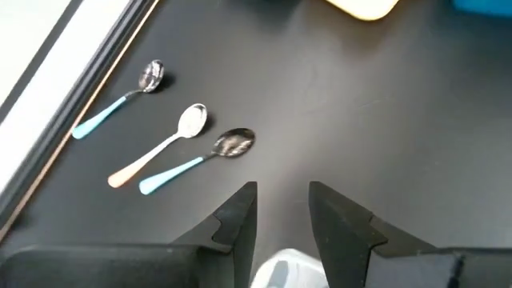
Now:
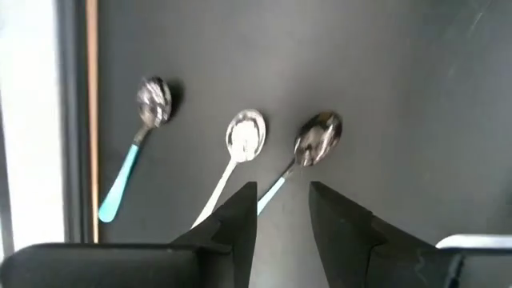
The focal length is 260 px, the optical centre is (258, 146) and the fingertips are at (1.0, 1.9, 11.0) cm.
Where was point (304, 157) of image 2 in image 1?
[222, 150]
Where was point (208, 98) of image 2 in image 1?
[186, 89]
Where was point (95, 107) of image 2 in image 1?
[116, 63]
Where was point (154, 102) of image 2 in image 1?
[151, 75]
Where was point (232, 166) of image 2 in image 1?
[176, 136]
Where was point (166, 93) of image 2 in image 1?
[161, 73]
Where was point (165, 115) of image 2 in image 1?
[153, 86]
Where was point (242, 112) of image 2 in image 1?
[200, 104]
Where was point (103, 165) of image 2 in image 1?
[97, 101]
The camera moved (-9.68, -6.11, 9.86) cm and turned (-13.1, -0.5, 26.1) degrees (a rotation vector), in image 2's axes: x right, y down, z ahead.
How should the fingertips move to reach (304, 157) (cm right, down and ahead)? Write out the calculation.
Same point in image 1: (222, 150)
Lens distortion: small
Corrected for the turn = (222, 150) rotated by (13.1, 0.5, -26.1) degrees = (216, 107)
Shift in x = 216 - 304 = -88 px
Pixels from centre = 216 - 258 = -42 px
Depth = (focal length * move right - pixels from centre * move ahead) / shift = (260 * (-9.68) - (-42) * 9.86) / (-88) = (-2516.8 - (-414.12)) / (-88) = -2102.68 / (-88) = 23.9 cm
Right of the camera = (x - centre x) * depth / focal length = (304 - 258) * 23.9 / 260 = 4.2 cm
Down from the camera = (y - centre y) * depth / focal length = (157 - 146) * 23.9 / 260 = 1.0 cm
From the fingertips = (right, down, depth) - fingertips = (4.2, 1.0, 23.9) - (1.0, 1.9, 11.0) = (3.2, -0.9, 12.9) cm
Would the fingertips close on that exact spot? no
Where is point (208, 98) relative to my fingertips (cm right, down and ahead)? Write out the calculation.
Same point in image 1: (186, 89)
Lens distortion: small
Corrected for the turn = (186, 89) rotated by (13.1, 0.5, -26.1) degrees = (151, 66)
Shift in x = 151 - 208 = -57 px
Pixels from centre = 151 - 258 = -107 px
Depth = (focal length * move right - pixels from centre * move ahead) / shift = (260 * (-9.68) - (-107) * 9.86) / (-57) = (-2516.8 - (-1055.02)) / (-57) = -1461.78 / (-57) = 25.6 cm
Right of the camera = (x - centre x) * depth / focal length = (208 - 258) * 25.6 / 260 = -4.9 cm
Down from the camera = (y - centre y) * depth / focal length = (98 - 146) * 25.6 / 260 = -4.7 cm
From the fingertips = (right, down, depth) - fingertips = (-4.9, -4.7, 25.6) - (1.0, 1.9, 11.0) = (-5.9, -6.6, 14.6) cm
Would the fingertips close on that exact spot? no
